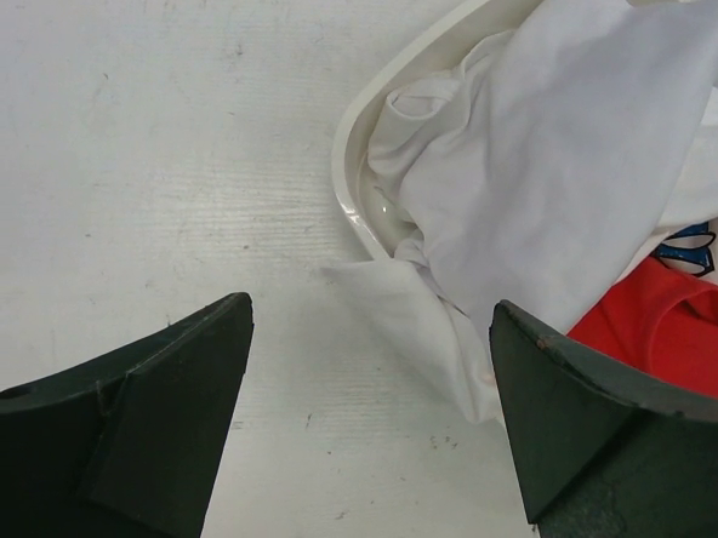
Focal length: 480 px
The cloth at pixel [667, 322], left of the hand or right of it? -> Hmm, right.
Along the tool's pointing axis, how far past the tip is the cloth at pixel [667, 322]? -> Roughly 0.059 m ahead of the tips.
